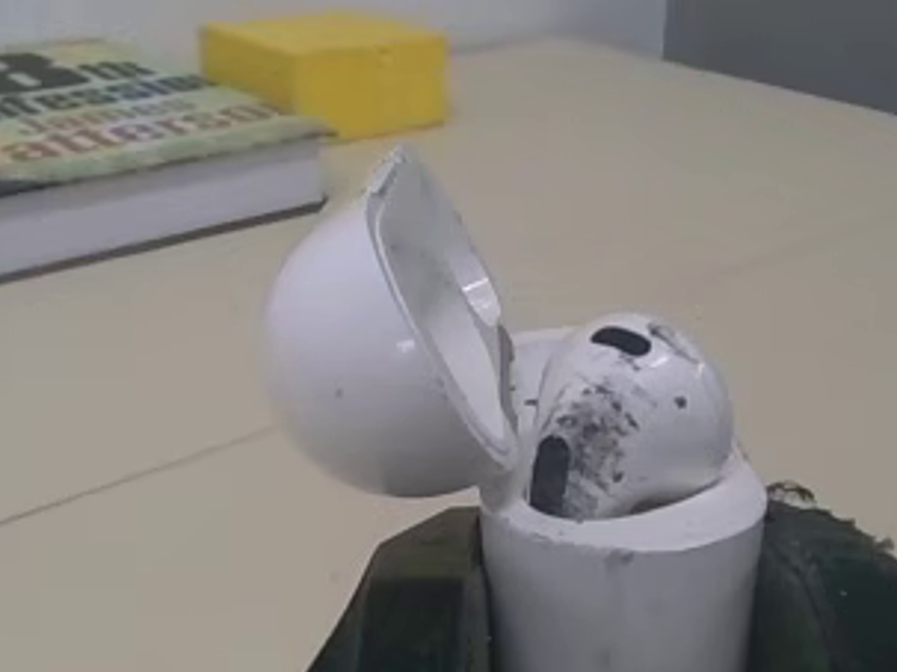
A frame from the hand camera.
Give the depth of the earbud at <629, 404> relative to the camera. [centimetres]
About 7.6cm.

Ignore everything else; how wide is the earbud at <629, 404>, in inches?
About 0.5in.

